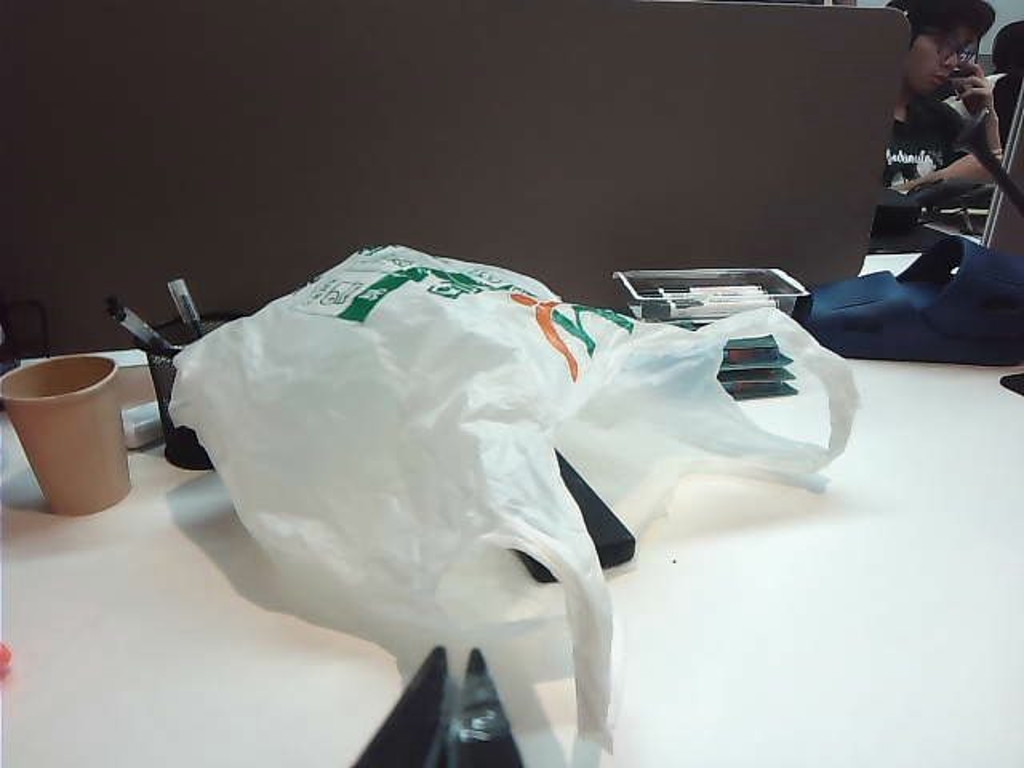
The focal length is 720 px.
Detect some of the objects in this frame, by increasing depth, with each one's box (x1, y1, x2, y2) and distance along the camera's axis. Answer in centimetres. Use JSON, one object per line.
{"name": "white plastic bag", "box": [171, 246, 856, 744], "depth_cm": 38.2}
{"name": "brown paper cup", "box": [0, 355, 130, 515], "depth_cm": 46.5}
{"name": "pen", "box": [106, 296, 179, 357], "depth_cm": 54.3}
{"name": "black mesh pen holder", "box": [146, 312, 242, 470], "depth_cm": 56.4}
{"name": "pen", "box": [168, 278, 202, 339], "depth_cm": 58.8}
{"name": "white eraser", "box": [122, 402, 163, 448], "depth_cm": 59.9}
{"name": "teal packet", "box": [722, 381, 798, 400], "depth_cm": 68.5}
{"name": "teal packet", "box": [718, 366, 795, 384], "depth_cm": 69.0}
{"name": "teal packet", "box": [723, 334, 781, 365], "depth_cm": 69.1}
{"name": "blue fabric bag", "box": [795, 237, 1024, 365], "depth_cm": 73.6}
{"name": "clear plastic tray", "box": [613, 269, 808, 325], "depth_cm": 74.2}

